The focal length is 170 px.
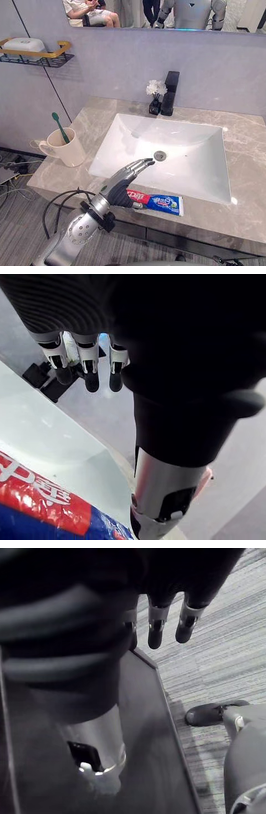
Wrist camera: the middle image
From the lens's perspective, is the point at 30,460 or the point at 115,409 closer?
the point at 30,460

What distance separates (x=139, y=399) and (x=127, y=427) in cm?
56.4

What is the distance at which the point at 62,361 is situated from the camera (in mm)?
153

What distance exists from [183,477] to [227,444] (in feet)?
2.92

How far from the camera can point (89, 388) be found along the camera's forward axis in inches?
8.24

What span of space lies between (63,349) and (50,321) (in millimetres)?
81

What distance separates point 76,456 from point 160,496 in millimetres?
374

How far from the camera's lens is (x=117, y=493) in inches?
14.57

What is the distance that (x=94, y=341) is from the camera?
14.5 cm

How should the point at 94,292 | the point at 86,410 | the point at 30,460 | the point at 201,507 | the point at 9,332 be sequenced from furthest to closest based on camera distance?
the point at 201,507, the point at 86,410, the point at 9,332, the point at 30,460, the point at 94,292

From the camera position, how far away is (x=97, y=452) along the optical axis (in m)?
0.44

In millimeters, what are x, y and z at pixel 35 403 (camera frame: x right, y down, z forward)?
(-211, -8, 352)

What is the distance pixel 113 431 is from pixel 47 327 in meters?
0.55

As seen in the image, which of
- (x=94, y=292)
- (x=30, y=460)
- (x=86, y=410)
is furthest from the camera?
(x=86, y=410)

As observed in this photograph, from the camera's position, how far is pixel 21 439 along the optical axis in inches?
13.13

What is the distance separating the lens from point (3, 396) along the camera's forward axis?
0.32 metres

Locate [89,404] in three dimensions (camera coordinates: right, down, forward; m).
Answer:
(-0.143, -0.007, 0.546)

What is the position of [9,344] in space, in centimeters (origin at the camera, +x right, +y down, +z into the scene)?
(-31.4, -15.9, 41.4)

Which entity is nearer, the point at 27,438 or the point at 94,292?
the point at 94,292

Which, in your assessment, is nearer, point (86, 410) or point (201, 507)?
point (86, 410)

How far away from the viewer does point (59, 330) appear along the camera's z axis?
0.247ft

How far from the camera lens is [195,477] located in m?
0.07

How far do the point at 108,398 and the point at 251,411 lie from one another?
519 millimetres
